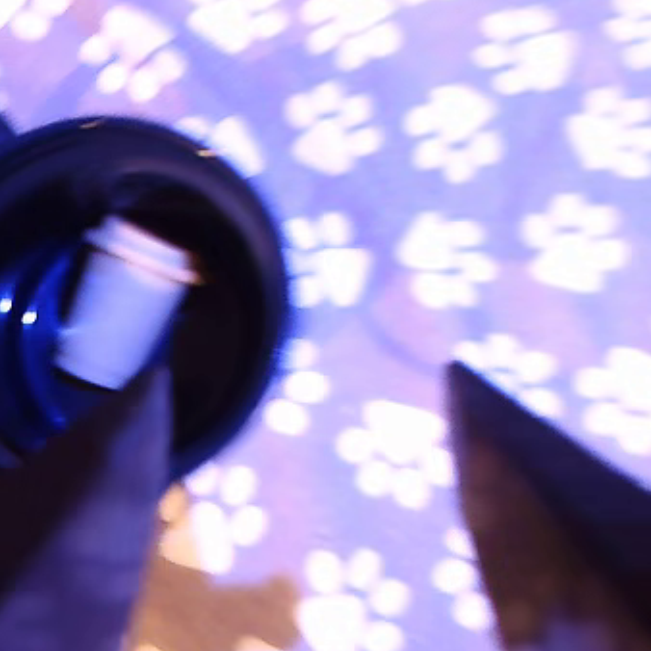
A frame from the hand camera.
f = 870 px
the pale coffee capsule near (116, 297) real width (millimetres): 25
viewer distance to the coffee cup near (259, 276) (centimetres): 19
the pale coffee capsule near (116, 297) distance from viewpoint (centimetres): 21
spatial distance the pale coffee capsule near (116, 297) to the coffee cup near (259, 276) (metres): 0.04
